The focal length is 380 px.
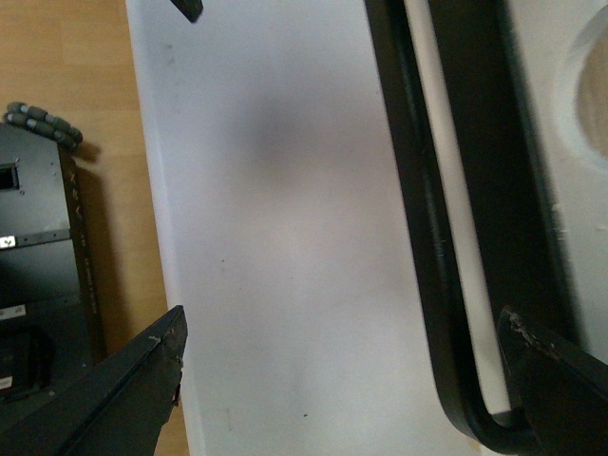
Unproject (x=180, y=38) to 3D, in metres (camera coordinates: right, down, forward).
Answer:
(-0.084, -0.133, 0.257)

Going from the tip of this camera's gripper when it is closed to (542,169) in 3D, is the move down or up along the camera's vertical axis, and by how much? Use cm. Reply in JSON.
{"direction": "up", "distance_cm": 4.0}

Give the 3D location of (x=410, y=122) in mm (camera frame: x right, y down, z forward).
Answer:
(30, -31, 107)

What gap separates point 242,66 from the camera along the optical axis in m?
0.265

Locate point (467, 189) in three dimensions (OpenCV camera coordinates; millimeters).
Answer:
(49, -13, 114)

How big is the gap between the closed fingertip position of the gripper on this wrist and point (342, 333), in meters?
0.164

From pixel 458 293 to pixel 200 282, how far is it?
0.575 ft

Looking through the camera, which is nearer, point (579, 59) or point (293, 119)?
point (579, 59)

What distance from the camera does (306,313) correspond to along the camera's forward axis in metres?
0.253

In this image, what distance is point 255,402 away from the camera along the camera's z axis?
0.236 metres

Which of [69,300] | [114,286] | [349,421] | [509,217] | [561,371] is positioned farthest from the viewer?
[114,286]

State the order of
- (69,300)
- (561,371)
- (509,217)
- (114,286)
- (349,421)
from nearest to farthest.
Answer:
(561,371), (509,217), (349,421), (69,300), (114,286)

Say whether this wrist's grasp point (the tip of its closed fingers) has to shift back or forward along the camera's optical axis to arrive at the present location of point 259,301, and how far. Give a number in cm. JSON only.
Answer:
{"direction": "forward", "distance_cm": 14.6}

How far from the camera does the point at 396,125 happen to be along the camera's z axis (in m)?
0.113

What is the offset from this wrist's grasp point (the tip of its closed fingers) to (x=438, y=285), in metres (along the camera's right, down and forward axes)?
(0.028, -0.008, 0.002)

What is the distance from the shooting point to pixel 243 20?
27.0 cm

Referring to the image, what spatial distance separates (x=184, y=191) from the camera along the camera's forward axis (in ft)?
0.800

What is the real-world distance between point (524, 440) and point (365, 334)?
0.162m

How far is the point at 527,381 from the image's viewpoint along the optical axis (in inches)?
3.47

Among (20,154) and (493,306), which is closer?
(493,306)

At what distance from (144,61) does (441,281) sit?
24.1cm

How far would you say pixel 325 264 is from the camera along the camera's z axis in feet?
0.856

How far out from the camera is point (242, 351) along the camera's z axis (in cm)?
23.9

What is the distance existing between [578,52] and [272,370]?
21.9 cm

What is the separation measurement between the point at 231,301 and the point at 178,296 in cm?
3.3

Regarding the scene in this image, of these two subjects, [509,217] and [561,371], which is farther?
[509,217]

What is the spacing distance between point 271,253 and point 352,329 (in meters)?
0.077
